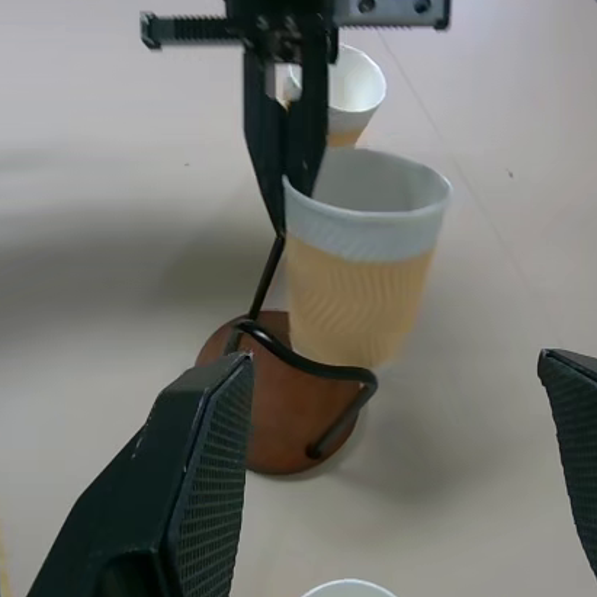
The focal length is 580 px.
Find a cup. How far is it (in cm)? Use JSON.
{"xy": [362, 237], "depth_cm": 21.6}
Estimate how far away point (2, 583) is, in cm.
27.3
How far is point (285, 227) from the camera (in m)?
0.238
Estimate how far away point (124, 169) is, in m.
0.404
